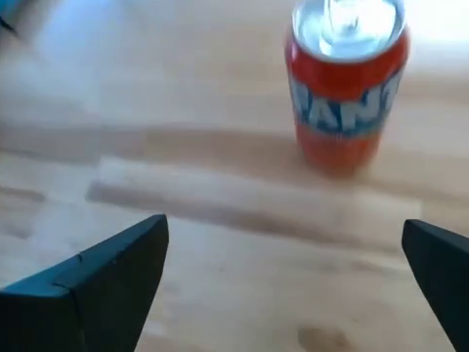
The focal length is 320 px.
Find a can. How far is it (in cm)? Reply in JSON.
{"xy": [346, 83], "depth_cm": 15.0}
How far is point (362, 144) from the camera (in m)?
0.205
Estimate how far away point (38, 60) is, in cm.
35.4
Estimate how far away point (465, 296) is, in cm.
8.0
